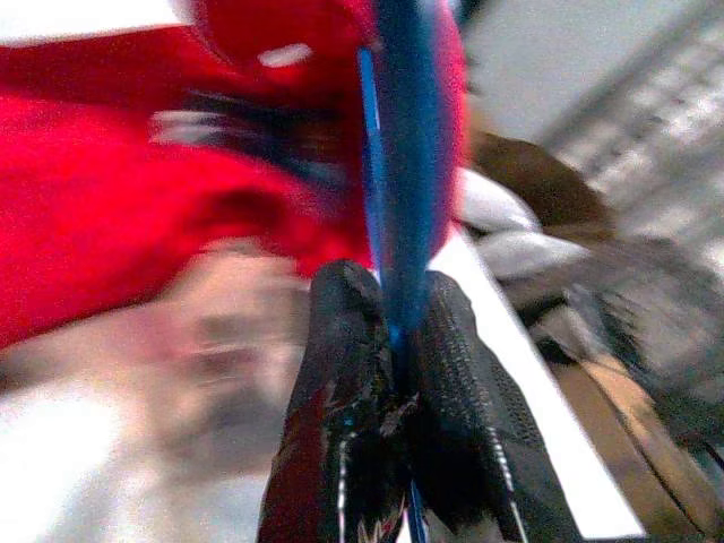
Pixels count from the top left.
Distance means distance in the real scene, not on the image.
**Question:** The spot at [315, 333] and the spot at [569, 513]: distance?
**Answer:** about 41 mm

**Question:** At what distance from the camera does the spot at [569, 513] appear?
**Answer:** about 54 mm

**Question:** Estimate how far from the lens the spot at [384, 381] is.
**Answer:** about 65 mm

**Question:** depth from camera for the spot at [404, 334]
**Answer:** about 72 mm

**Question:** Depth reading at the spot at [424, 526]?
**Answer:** about 67 mm

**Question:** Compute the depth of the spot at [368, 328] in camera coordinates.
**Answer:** about 71 mm

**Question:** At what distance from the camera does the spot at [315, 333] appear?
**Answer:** about 71 mm

